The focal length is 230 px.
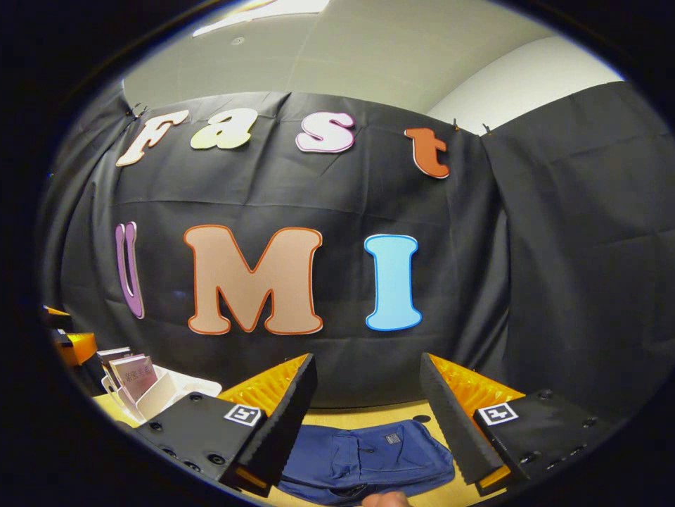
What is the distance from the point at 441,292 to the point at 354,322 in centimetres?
30.9

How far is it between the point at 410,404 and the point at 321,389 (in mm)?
328

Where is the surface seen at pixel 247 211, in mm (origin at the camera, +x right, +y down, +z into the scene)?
(-261, -142, 629)

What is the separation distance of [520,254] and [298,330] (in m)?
0.84

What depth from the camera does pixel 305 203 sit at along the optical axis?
2.178 ft

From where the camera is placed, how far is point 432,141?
0.84 meters

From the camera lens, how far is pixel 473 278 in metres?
0.70

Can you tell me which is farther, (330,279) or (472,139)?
(472,139)

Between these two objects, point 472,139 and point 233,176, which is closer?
point 233,176

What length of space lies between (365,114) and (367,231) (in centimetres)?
58.3

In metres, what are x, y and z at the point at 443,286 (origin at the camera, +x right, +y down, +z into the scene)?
(0.343, 0.115, 0.688)

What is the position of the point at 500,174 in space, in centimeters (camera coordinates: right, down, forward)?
(72.2, -43.9, 80.7)

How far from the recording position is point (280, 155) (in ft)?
2.25

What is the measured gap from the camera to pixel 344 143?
2.472 feet

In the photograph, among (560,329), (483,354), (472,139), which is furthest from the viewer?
(472,139)

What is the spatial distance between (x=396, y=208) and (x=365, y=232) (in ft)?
0.52

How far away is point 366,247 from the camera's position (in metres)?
0.65

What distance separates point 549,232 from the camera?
56.1 cm

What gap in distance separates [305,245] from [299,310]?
0.20 metres

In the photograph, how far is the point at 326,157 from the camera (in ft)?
2.34

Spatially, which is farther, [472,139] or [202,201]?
[472,139]

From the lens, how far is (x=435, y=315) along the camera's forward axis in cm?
65.1

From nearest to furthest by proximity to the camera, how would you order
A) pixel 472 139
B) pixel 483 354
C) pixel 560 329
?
pixel 560 329
pixel 483 354
pixel 472 139
